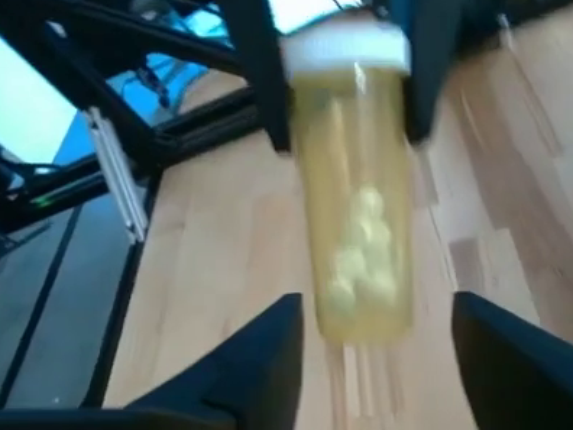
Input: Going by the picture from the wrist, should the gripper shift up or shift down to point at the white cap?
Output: up
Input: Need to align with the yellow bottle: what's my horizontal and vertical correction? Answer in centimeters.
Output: left by 0.2, up by 1.7
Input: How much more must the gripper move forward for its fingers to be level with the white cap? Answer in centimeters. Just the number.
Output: 2.5
